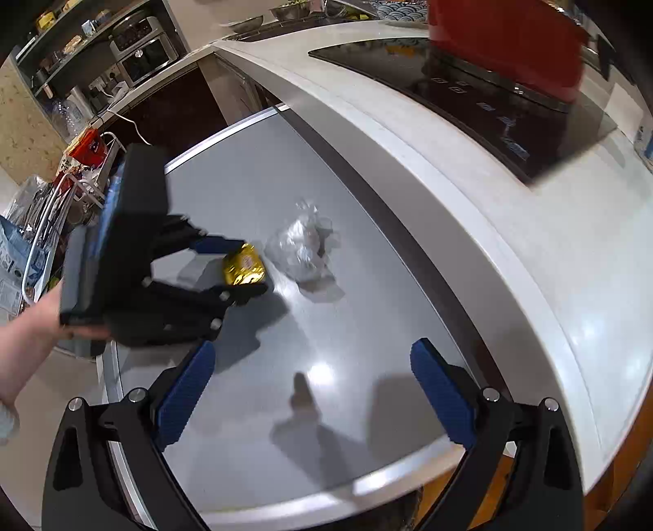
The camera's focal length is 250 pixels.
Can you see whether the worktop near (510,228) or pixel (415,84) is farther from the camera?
Pixel (415,84)

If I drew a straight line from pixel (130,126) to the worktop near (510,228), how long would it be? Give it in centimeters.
About 141.8 cm

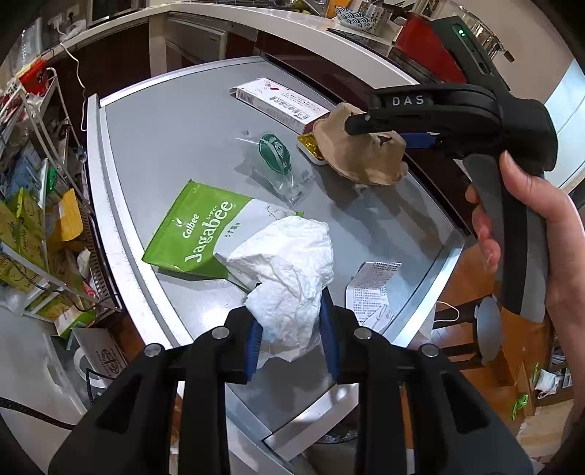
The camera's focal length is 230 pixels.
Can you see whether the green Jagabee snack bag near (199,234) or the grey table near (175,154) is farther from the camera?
The grey table

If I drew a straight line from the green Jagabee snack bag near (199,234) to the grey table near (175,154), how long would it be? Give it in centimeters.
About 11.9 cm

